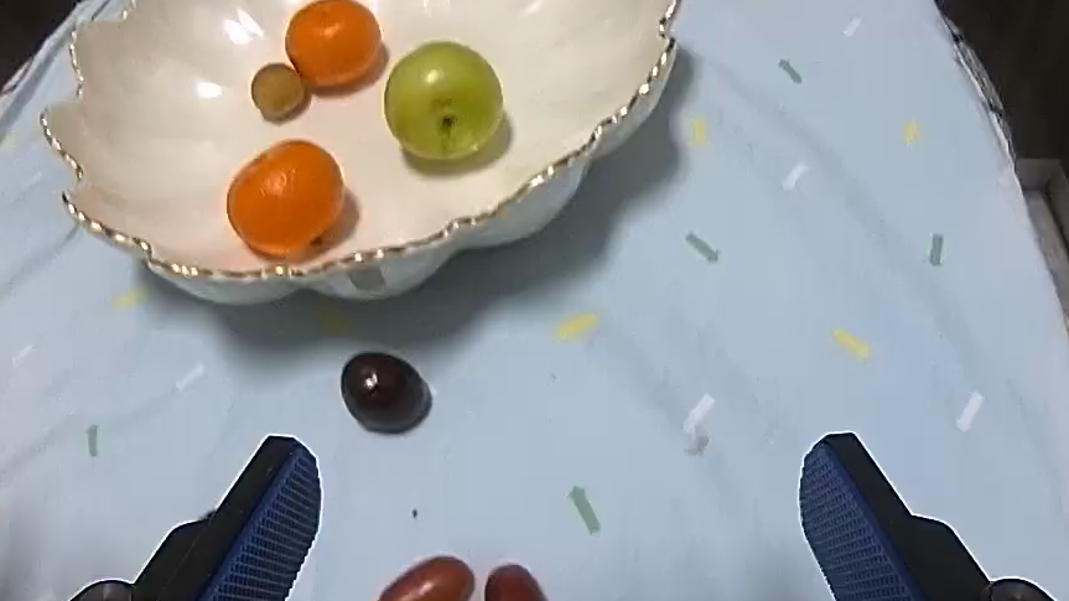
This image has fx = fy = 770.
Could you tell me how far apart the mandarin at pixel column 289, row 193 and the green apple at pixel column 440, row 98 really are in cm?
Approx. 6.8 centimeters.
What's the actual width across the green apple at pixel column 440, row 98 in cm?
Approx. 4.7 centimeters.
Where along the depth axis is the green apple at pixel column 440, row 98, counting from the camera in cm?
Approx. 28.9 centimeters.
